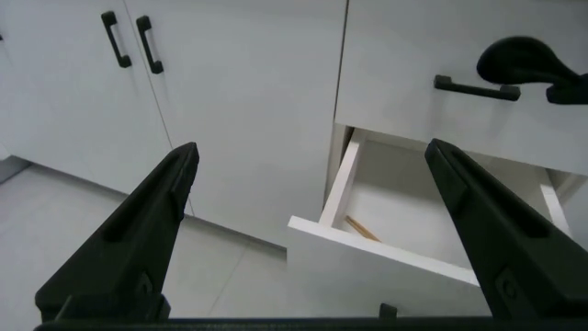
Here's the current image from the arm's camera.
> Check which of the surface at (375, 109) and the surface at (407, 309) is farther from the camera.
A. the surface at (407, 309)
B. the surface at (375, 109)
B
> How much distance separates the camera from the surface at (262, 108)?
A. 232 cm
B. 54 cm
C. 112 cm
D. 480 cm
B
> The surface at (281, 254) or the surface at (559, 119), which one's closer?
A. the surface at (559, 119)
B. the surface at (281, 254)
A
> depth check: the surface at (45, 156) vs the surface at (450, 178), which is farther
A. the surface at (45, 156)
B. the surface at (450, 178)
A
